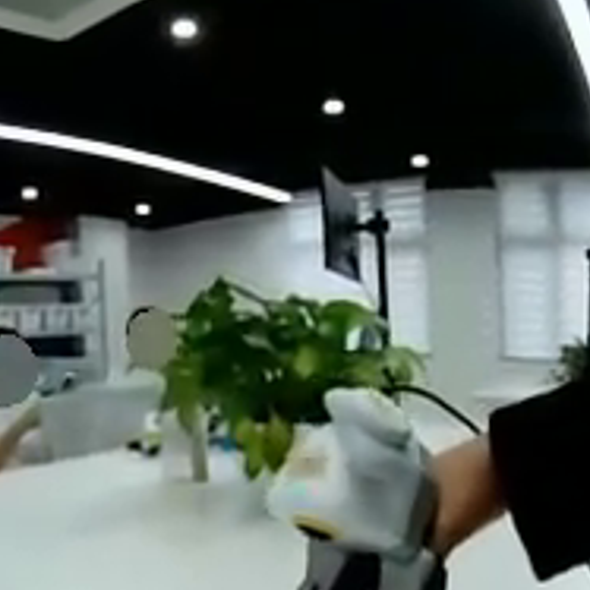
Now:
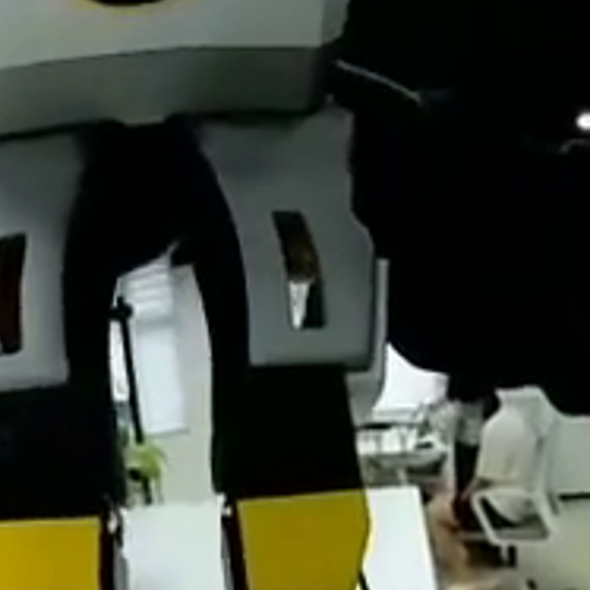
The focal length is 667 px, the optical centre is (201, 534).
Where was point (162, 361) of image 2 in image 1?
[411, 281]
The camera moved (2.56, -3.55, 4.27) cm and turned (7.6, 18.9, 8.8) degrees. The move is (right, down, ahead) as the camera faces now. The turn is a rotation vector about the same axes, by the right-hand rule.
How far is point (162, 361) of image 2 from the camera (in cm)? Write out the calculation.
Match in image 1: (411, 281)
Lens distortion: too large to triangulate
Estimated depth ≈ 572.5 cm
